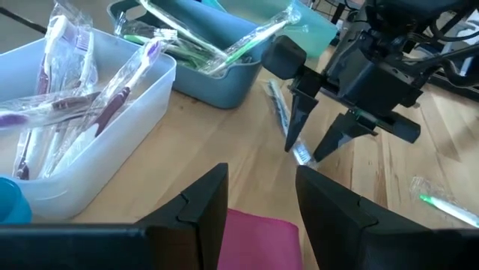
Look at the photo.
Depth-wise, along the approach, the grey bin at (221, 91) lies in front of the fingers by 208 millimeters.
Relative to the gripper, the grey bin at (221, 91) is on the left.
